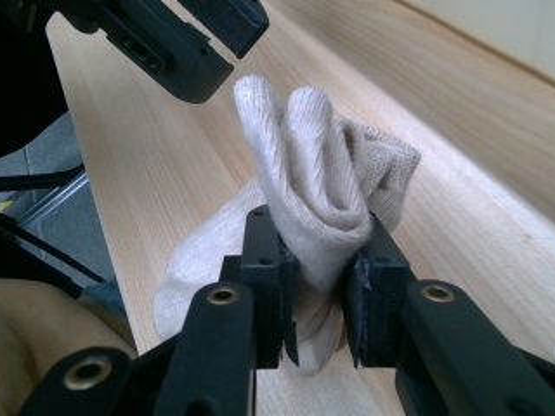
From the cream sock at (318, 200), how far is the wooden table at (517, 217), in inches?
3.9
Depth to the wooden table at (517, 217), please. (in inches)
5.4
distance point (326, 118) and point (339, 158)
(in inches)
0.3
